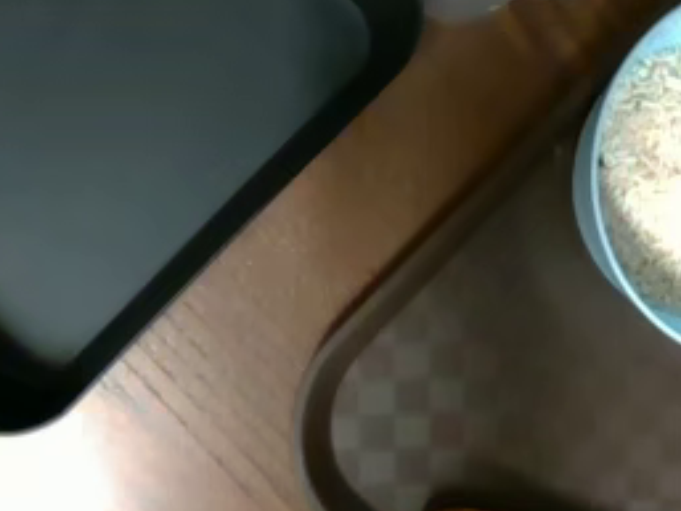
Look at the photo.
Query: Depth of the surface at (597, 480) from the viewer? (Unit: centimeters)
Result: 30.6
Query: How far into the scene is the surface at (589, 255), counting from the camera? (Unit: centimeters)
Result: 30.4
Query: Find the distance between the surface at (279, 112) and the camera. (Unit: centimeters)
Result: 29.0
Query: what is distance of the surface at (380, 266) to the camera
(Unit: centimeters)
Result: 29.9
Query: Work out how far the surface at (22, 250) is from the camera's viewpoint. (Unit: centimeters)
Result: 28.2
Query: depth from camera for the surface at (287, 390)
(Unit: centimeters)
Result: 29.6
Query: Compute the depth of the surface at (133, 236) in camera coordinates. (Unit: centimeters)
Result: 28.6
